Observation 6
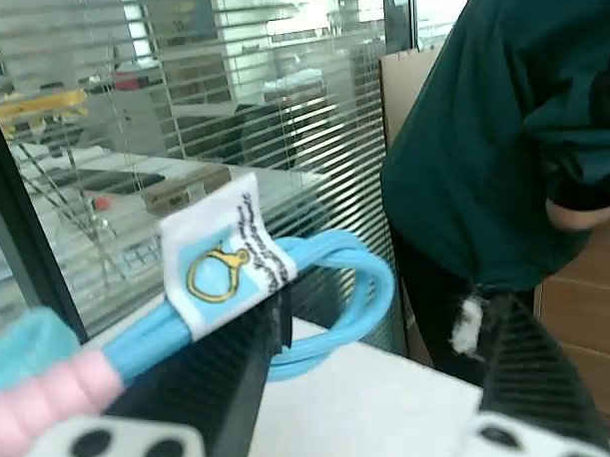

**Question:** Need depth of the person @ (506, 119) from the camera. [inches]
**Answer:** The distance from the camera to the person @ (506, 119) is 22.4 in.

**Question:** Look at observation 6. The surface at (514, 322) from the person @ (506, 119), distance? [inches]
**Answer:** The vector from the surface at (514, 322) to the person @ (506, 119) has a length of 20.8 in.

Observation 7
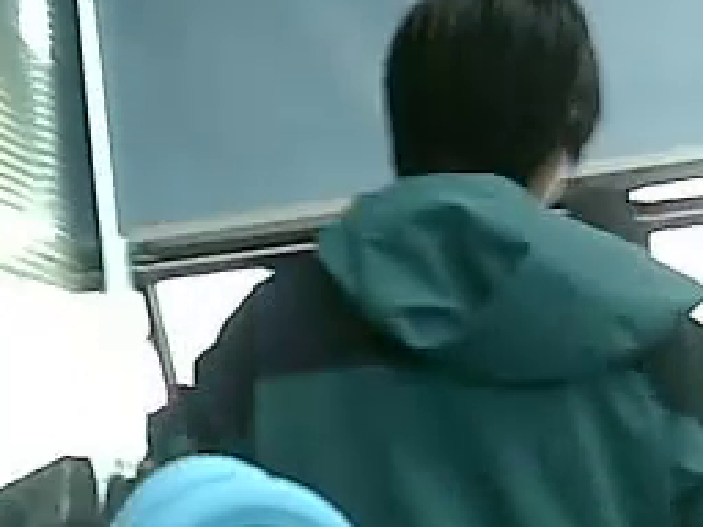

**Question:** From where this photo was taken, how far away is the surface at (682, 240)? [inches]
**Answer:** The photo places the surface at (682, 240) at a depth of 87.4 in.

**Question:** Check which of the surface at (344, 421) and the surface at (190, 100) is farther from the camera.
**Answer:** Out of the surface at (344, 421) and the surface at (190, 100), the one further from the camera is the surface at (190, 100).

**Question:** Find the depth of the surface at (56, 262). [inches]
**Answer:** In camera coordinates, the surface at (56, 262) has a depth of 74.2 in.

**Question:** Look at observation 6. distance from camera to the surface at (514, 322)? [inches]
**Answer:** The distance between the lens and the surface at (514, 322) is 4.3 in.

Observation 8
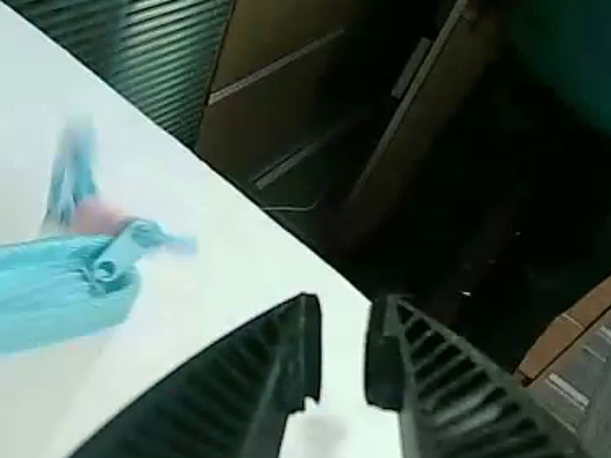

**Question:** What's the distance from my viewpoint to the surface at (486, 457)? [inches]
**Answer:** Relative to the camera, the surface at (486, 457) sits at a depth of 3.7 in.

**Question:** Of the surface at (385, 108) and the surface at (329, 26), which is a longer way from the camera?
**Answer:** Checking the surface at (385, 108) against the surface at (329, 26), the farther from the camera turns out to be the surface at (385, 108).

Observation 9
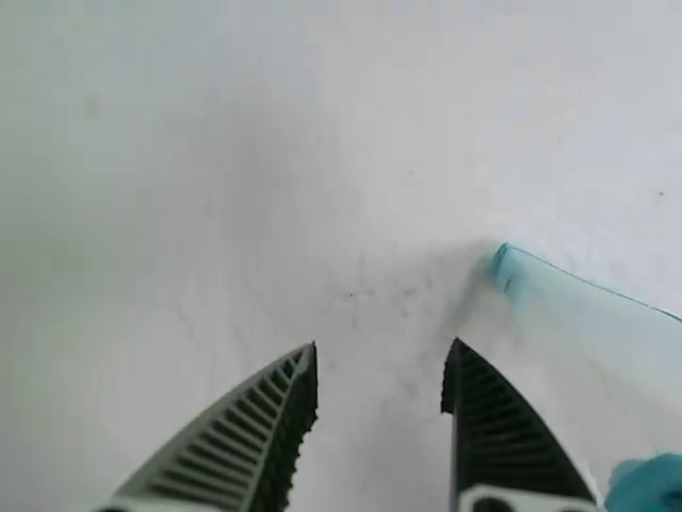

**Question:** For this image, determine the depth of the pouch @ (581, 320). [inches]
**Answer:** The estimated depth of the pouch @ (581, 320) from the camera is 13.3 in.

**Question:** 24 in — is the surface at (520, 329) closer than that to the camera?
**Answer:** Yes

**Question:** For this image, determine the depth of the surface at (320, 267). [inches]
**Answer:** The camera sees the surface at (320, 267) at a depth of 13.3 in.

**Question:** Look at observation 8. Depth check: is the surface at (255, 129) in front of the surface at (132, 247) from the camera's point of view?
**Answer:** No

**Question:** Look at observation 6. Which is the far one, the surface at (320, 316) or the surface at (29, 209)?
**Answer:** Depth comparison of the surface at (320, 316) and the surface at (29, 209): the farther is the surface at (320, 316).

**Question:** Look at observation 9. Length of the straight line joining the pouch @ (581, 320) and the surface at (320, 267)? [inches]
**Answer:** Straight-line distance, the pouch @ (581, 320) to the surface at (320, 267): 7.3 in.

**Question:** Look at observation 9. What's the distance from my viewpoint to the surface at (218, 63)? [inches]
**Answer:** The depth at the surface at (218, 63) is 14.9 in.

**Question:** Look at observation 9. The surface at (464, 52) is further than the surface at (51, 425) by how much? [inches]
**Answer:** Along the optical axis, the surface at (464, 52) lies beyond the surface at (51, 425) by 3.5 in.

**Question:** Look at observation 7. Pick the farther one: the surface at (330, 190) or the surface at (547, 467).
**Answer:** Between the surface at (330, 190) and the surface at (547, 467), the one lying at greater depth is the surface at (330, 190).

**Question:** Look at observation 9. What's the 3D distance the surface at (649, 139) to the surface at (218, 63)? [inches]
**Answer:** The distance from the surface at (649, 139) to the surface at (218, 63) is 13.5 in.

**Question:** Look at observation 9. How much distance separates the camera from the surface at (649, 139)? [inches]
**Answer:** In camera coordinates, the surface at (649, 139) has a depth of 14.9 in.

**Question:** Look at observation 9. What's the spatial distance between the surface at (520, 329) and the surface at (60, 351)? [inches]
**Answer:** The surface at (520, 329) and the surface at (60, 351) sit about 12.2 in from each other.

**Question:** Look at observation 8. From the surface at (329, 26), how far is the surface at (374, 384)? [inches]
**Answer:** The direct distance between the surface at (329, 26) and the surface at (374, 384) works out to 62.4 in.

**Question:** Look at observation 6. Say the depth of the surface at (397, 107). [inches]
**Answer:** From where the picture was taken, the surface at (397, 107) is about 41.9 in away.

